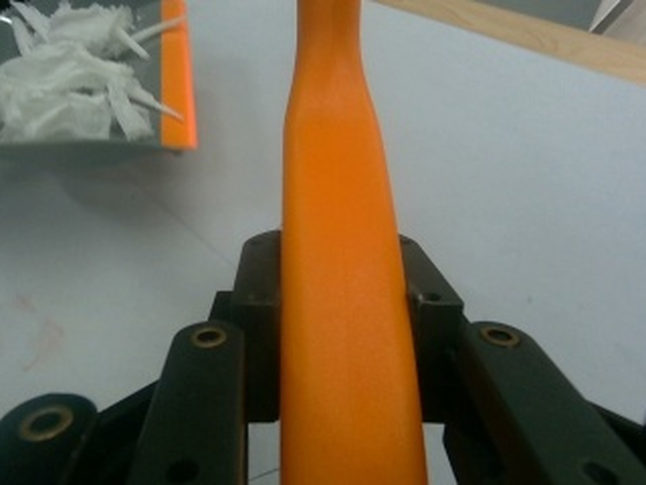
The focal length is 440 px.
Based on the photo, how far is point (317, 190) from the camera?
0.300ft

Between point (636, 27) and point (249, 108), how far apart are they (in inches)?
70.79

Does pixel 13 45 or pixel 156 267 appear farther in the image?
pixel 13 45

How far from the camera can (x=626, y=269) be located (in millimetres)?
232

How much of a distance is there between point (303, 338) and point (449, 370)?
0.026m

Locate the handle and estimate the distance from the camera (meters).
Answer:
(346,253), 0.084 meters

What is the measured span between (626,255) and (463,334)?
21.0cm

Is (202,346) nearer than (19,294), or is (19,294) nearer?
(202,346)

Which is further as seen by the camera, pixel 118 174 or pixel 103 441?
pixel 118 174

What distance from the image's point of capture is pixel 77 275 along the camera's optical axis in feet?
0.759

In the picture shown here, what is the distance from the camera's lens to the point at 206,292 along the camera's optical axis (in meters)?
0.225

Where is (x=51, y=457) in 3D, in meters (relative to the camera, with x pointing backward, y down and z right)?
(-0.049, 0.025, -0.032)

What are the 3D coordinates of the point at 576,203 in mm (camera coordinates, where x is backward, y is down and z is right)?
(-261, -22, 144)

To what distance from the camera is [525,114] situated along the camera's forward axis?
12.41 inches

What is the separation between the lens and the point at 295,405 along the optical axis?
0.232 feet

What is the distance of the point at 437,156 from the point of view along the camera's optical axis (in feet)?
0.949

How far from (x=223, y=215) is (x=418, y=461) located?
0.691 feet

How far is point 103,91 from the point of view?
230 mm
